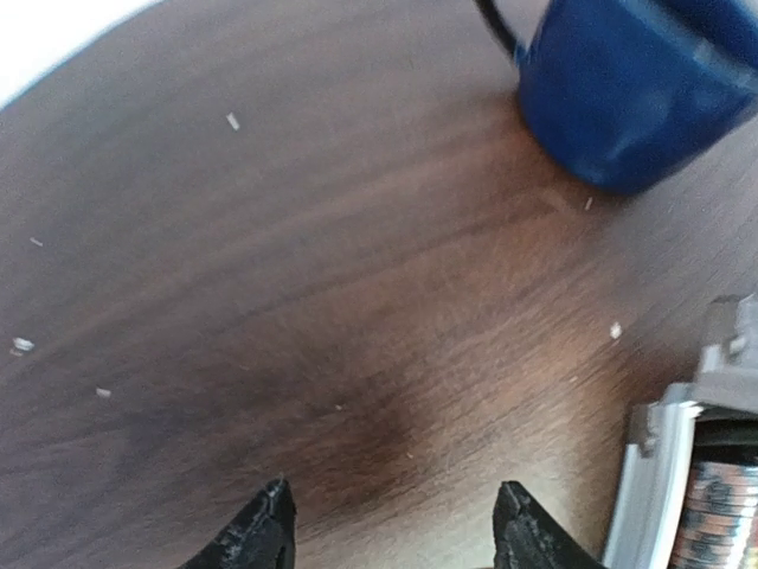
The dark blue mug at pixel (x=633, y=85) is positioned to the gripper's right.
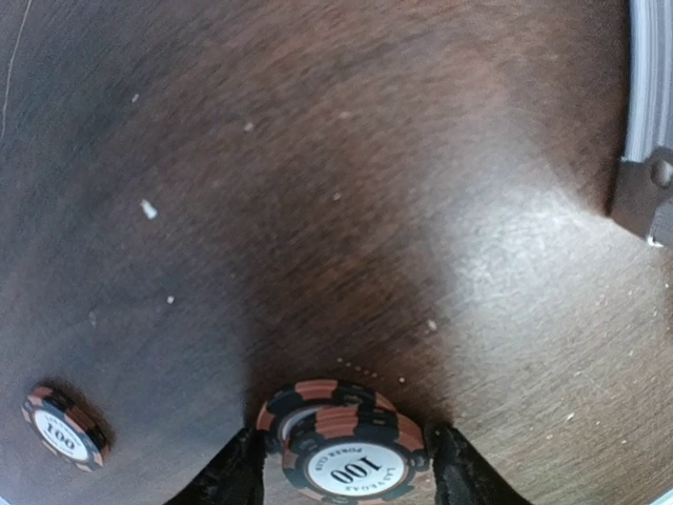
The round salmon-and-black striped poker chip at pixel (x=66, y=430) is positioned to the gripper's left.
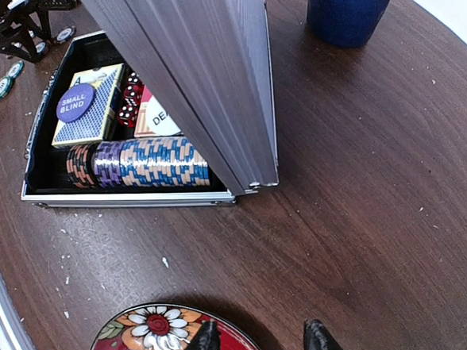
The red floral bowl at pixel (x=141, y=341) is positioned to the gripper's left.
